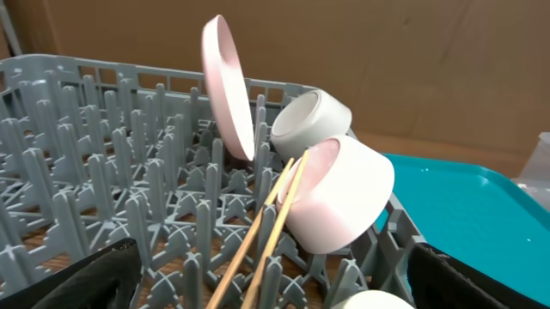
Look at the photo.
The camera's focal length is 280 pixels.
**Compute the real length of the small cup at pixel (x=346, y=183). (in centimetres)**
I make the small cup at pixel (x=346, y=183) about 10.2 cm.

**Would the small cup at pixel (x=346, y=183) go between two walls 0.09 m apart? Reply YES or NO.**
YES.

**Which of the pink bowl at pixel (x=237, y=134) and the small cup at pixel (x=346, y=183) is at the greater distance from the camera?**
It's the pink bowl.

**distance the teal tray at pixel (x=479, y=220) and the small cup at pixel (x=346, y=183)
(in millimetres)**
Best guess: 303 mm.

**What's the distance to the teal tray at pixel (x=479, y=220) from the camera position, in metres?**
Roughly 0.396 m from the viewpoint.

